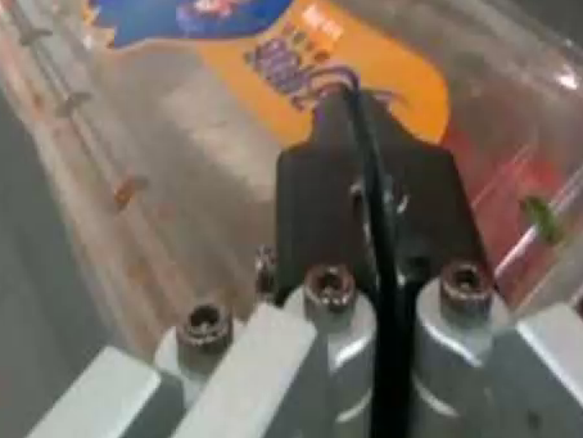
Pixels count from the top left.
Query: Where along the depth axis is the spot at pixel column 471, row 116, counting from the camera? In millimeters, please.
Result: 191 millimetres
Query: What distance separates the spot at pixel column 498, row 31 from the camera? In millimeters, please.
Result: 211 millimetres
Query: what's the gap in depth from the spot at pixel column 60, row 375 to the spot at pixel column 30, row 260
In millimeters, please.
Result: 29 millimetres
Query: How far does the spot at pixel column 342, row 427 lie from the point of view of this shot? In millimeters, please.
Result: 96 millimetres
